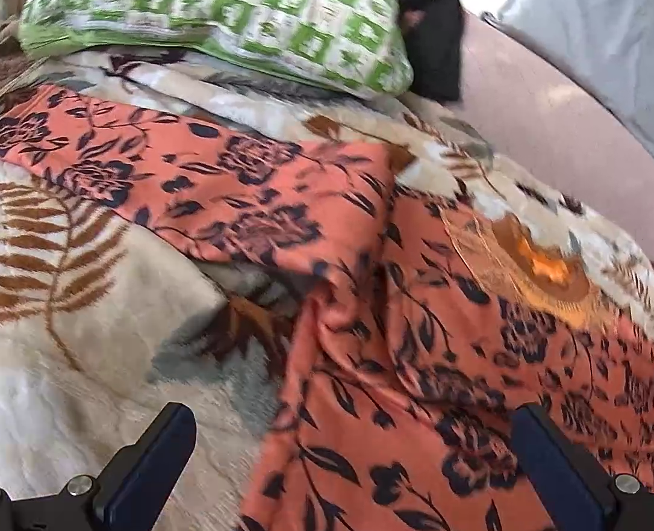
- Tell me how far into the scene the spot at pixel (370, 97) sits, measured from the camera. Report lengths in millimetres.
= 403
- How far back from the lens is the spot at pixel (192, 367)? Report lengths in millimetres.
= 177
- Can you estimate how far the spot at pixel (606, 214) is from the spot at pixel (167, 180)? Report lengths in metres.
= 0.666
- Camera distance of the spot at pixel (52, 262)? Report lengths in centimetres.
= 18.3
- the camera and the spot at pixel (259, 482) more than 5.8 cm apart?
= Yep
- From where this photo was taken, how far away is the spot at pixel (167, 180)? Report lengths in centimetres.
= 25.0
